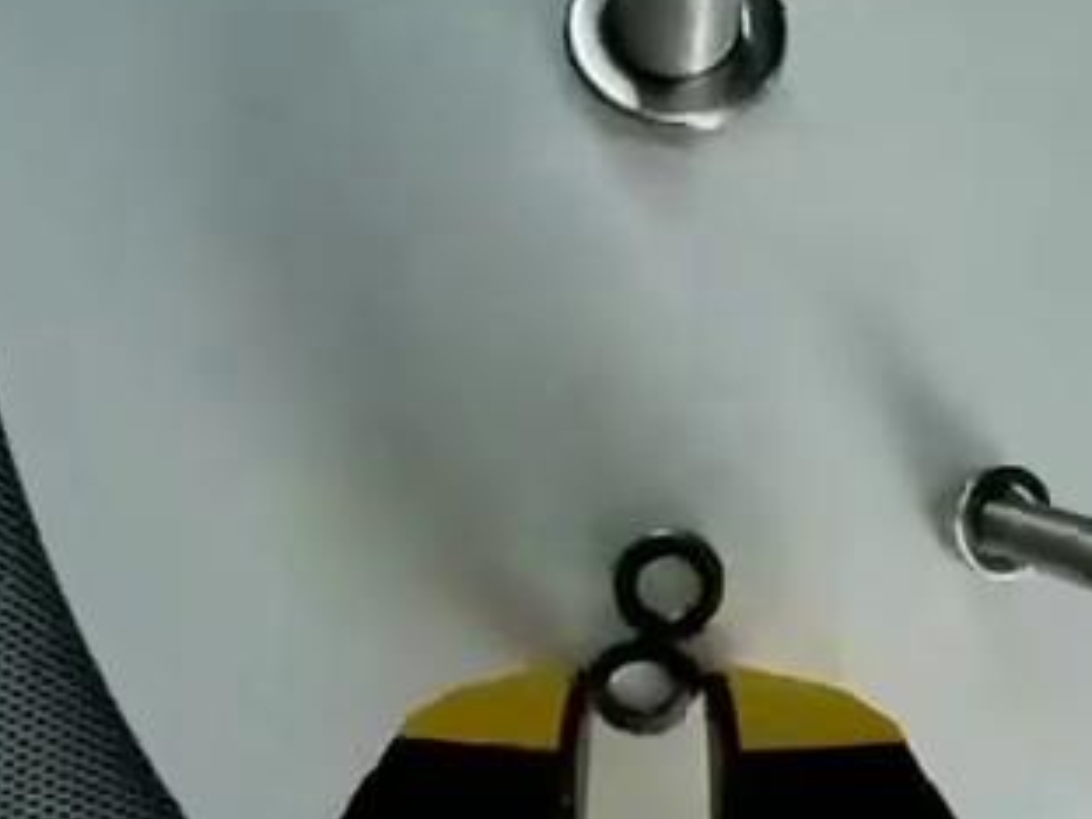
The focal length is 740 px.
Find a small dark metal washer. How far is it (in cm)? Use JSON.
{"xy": [663, 547], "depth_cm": 12.2}
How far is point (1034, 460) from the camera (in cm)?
12.1
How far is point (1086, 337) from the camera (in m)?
0.123
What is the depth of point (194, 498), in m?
0.129
